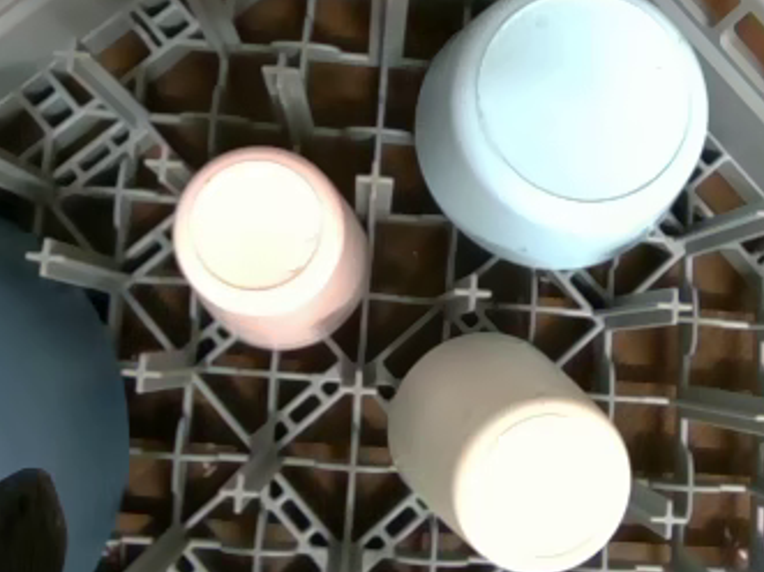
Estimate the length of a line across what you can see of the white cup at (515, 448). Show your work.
Actual span ≈ 5.8 cm
Edge pixels: (444, 520), (577, 388)
Apparent span = √((577 - 444)² + (520 - 388)²) = 187 px
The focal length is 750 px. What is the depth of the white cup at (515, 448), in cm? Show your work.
Depth = focal length · actual span / apparent span = 750 · 5.8 / 187 = 23.3 cm
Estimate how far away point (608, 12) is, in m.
0.279
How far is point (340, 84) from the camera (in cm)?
35.9
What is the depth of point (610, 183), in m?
0.273
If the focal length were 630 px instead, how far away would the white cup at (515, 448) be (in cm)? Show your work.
Depth = focal length · actual span / apparent span = 630 · 5.8 / 187 = 19.5 cm
